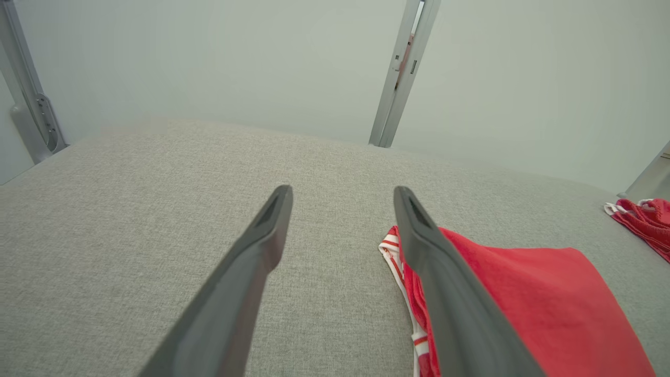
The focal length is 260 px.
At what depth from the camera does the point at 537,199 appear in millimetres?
417

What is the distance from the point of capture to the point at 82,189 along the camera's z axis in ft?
0.845

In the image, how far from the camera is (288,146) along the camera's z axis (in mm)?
411

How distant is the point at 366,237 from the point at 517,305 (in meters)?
0.138

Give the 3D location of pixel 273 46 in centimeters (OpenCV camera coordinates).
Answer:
(-16.2, -34.4, 65.7)

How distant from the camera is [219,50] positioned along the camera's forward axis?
0.658 m

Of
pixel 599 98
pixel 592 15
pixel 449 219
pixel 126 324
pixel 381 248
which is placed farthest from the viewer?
pixel 599 98

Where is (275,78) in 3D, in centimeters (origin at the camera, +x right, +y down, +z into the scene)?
(-16.7, -27.7, 69.9)

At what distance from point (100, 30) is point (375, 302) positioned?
90.6 cm

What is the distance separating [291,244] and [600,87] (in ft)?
3.356

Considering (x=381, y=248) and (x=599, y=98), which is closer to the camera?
(x=381, y=248)

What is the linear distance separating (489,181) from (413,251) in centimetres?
43.2

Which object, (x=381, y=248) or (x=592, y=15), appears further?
(x=592, y=15)

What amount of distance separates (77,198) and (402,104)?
719 mm

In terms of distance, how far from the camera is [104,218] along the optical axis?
0.230 m

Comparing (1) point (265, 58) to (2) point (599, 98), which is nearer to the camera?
(1) point (265, 58)

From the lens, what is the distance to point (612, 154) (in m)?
0.851

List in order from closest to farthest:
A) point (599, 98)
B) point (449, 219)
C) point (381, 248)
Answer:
point (381, 248) → point (449, 219) → point (599, 98)

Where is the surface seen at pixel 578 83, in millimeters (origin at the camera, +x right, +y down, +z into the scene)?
(714, -281, 721)

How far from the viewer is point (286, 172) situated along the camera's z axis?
34.1cm

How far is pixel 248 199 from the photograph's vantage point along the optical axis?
11.10 inches

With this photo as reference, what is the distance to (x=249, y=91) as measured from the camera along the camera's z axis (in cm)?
71.8

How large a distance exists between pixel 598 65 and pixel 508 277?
0.883 metres
